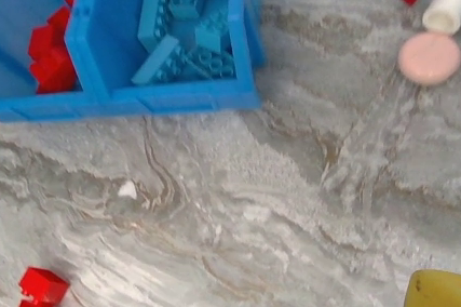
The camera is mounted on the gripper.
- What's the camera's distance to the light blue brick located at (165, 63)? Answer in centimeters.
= 43.5
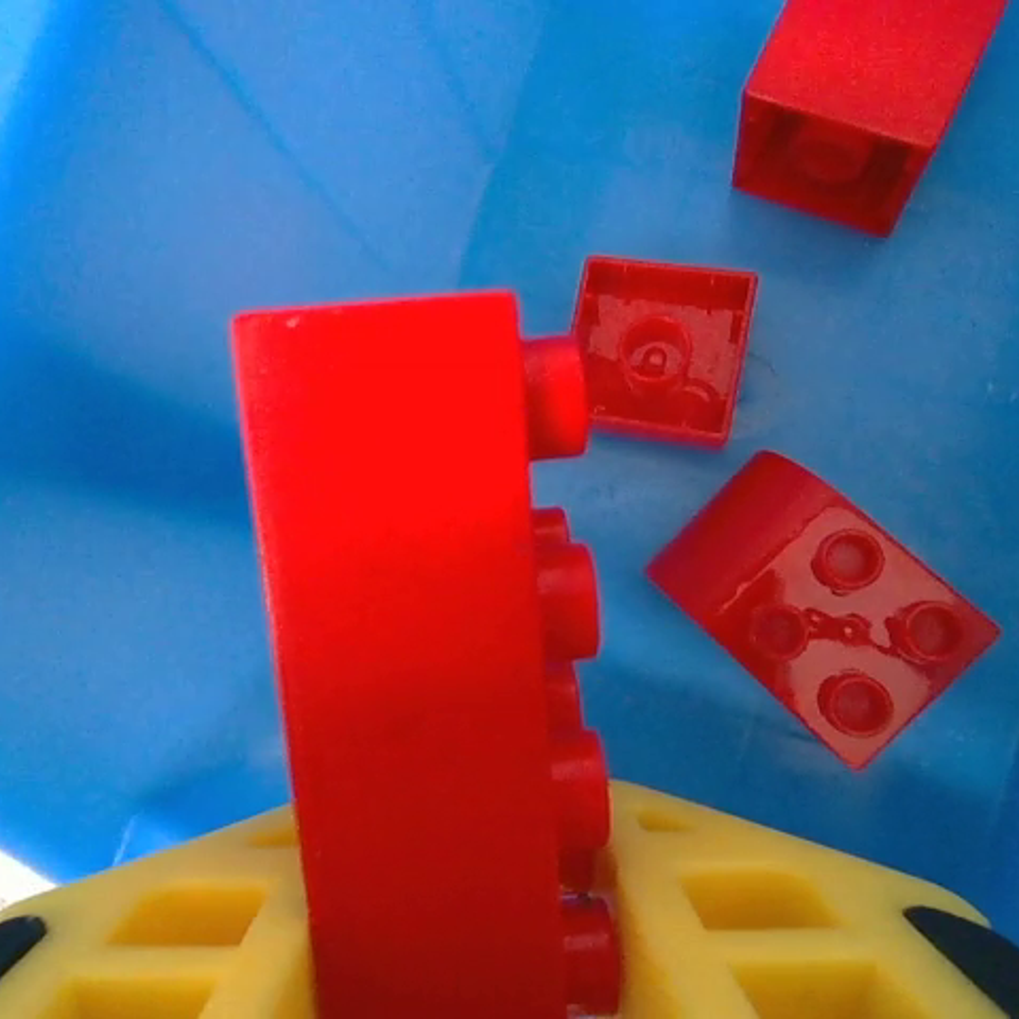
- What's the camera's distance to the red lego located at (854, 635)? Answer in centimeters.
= 13.2
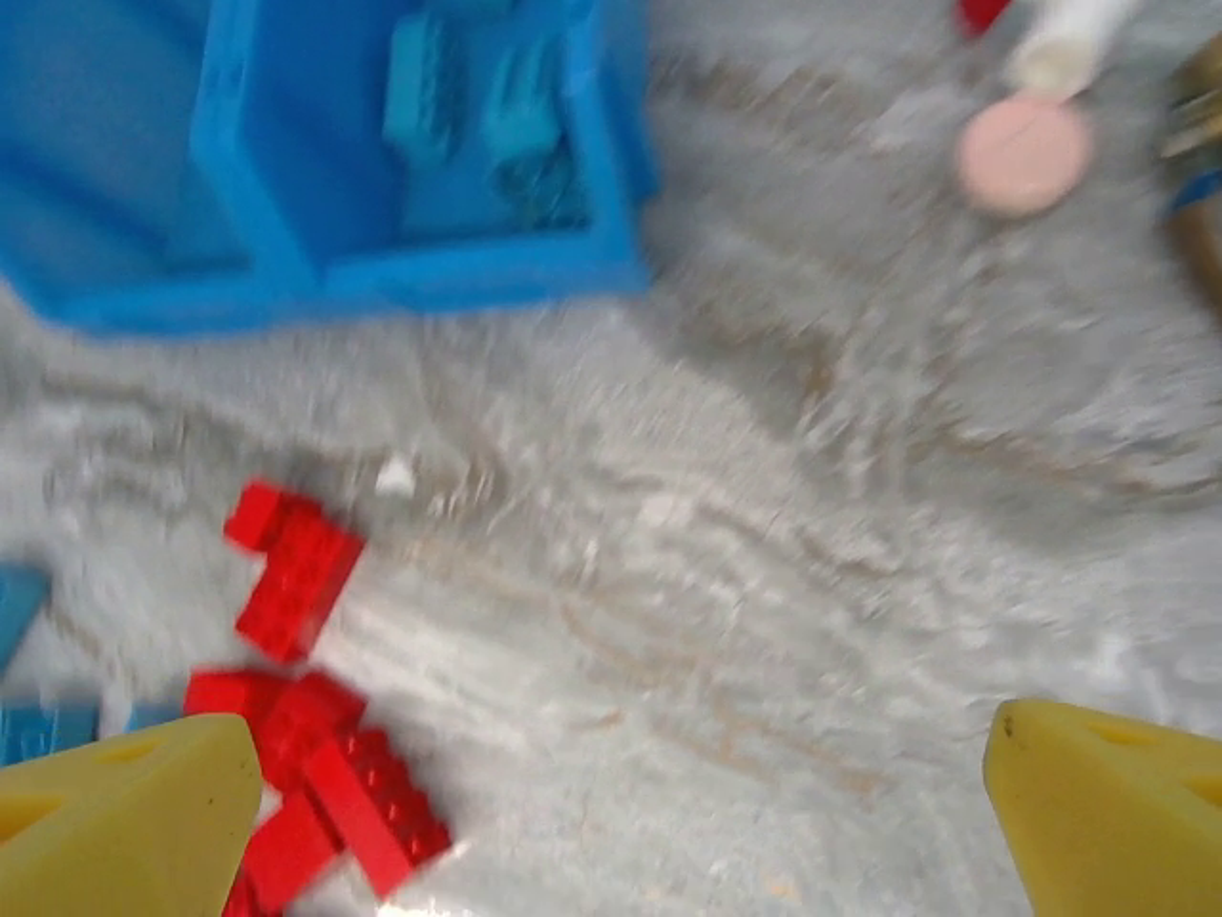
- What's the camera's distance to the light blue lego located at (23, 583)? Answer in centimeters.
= 38.6
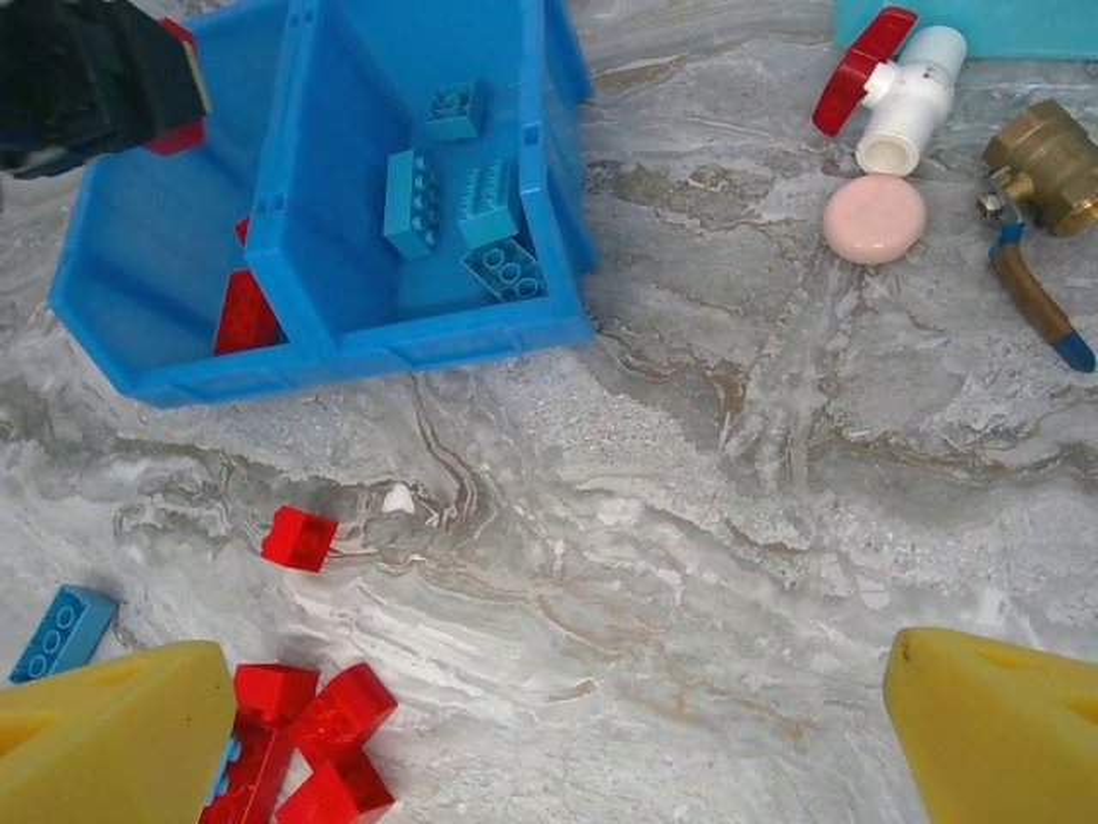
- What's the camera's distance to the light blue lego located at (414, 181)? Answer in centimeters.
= 43.3
